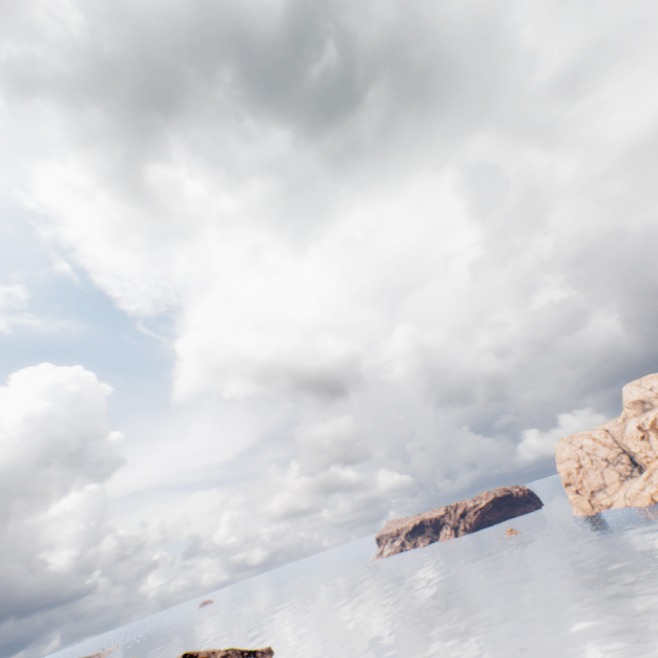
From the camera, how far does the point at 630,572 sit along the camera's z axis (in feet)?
214

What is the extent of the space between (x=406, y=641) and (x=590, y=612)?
35.6 meters

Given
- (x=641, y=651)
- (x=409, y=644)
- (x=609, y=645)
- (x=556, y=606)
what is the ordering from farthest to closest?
(x=409, y=644) → (x=556, y=606) → (x=609, y=645) → (x=641, y=651)

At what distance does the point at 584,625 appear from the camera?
5216 cm

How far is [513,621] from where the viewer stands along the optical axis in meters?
61.4

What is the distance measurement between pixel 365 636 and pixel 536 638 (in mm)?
42945

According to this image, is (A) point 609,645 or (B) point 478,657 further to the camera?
(B) point 478,657

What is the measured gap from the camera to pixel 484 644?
5688 centimetres

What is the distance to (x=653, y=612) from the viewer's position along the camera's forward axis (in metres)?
49.4

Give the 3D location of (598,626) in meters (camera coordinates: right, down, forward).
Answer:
(41.48, 45.74, 50.56)

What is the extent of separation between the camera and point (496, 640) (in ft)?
187

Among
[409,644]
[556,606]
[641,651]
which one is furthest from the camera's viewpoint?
[409,644]

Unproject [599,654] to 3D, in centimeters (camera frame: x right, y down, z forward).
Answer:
(3633, 4364, 4412)

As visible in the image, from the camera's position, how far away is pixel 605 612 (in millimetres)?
53969

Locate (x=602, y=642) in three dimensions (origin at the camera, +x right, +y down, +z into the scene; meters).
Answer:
(38.70, 44.22, 46.47)

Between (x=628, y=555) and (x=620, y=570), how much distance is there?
9.33 meters

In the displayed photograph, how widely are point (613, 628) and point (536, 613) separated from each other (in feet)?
52.5

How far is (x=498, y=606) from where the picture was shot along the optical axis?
70.7 meters

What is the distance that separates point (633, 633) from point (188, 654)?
87248 millimetres

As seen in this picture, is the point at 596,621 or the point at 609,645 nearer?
the point at 609,645

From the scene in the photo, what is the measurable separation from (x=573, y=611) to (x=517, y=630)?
1037 cm

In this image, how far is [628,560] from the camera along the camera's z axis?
71.0 meters

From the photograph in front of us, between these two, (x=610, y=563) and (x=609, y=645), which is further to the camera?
(x=610, y=563)
